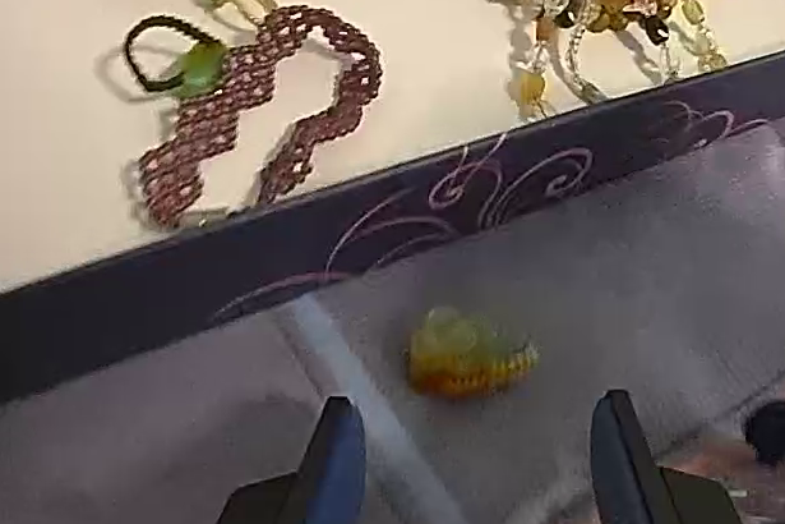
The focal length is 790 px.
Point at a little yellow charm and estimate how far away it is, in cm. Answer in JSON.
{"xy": [471, 355], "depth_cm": 14.3}
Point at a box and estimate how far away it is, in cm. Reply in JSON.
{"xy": [342, 235], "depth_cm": 14.1}
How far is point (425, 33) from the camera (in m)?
0.205
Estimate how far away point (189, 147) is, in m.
0.163
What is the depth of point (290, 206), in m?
0.126
